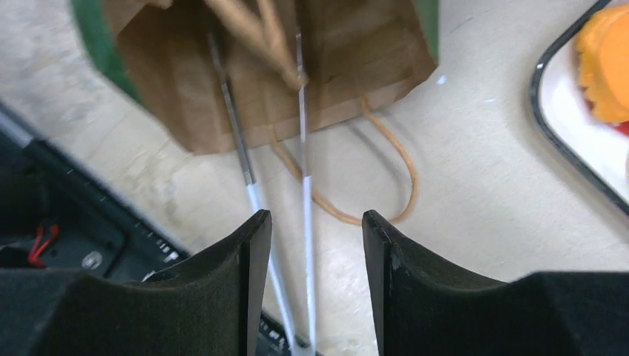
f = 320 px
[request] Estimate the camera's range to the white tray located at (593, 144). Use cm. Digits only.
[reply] 21.7
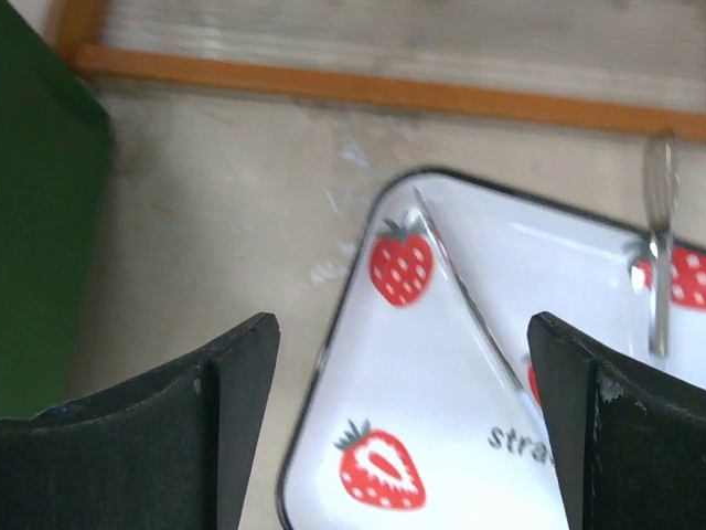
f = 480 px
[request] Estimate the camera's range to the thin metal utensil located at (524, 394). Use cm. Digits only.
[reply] 32.0
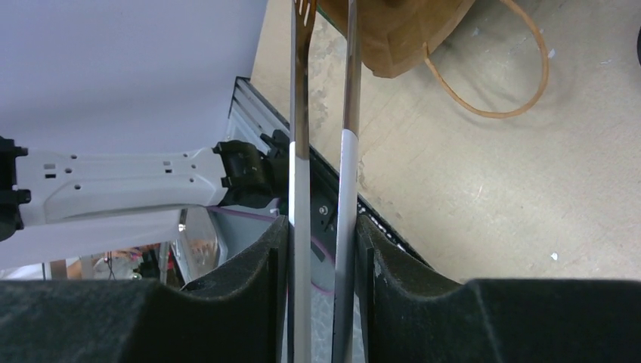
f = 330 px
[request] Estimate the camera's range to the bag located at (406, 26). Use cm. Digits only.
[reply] 32.1
